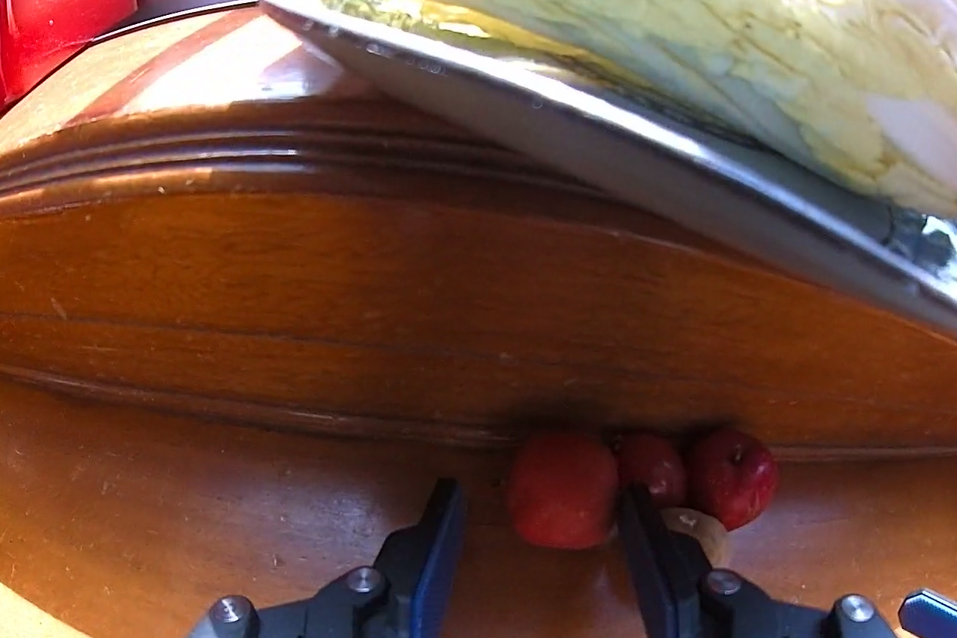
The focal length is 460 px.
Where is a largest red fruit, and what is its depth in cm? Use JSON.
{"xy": [563, 476], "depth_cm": 11.1}
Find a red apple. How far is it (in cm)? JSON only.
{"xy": [730, 466], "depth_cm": 12.6}
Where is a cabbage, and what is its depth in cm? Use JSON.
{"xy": [834, 46], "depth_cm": 4.2}
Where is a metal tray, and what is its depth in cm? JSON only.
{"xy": [584, 134], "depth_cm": 2.8}
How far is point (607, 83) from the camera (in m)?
0.07
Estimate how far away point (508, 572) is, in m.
0.12
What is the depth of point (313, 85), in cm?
6.4
